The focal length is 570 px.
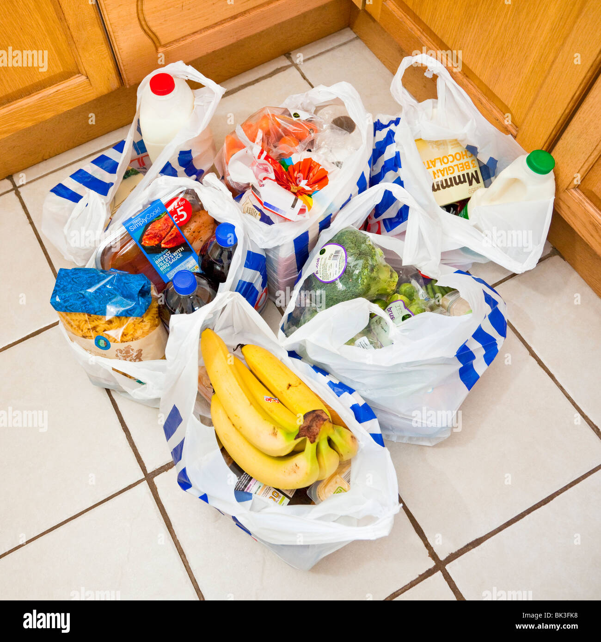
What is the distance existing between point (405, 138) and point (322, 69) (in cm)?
46

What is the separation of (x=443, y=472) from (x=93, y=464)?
655 millimetres

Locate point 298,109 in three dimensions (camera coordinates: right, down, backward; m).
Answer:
(0.00, -0.43, -1.17)

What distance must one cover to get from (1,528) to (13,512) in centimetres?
3

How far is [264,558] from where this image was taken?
1.00 metres

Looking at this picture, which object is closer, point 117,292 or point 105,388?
point 117,292

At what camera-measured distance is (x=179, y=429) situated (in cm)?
94

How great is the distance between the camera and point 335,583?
3.24ft

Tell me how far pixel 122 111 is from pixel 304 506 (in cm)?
98

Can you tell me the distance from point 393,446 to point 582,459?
1.17 feet

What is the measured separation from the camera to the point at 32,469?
1.07 metres

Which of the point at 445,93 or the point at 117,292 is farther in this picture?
the point at 445,93

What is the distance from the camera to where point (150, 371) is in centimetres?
97

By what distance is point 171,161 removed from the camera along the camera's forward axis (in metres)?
1.10

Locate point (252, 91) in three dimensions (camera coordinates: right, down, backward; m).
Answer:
(-0.12, -0.57, -1.41)

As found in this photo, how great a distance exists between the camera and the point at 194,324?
0.91 meters

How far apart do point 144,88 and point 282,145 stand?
10.8 inches

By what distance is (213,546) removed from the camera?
1.01 meters

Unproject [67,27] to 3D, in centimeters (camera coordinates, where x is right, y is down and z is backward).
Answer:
(-42, -53, -104)

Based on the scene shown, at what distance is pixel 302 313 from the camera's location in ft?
3.43

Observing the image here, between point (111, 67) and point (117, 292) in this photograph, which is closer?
point (117, 292)
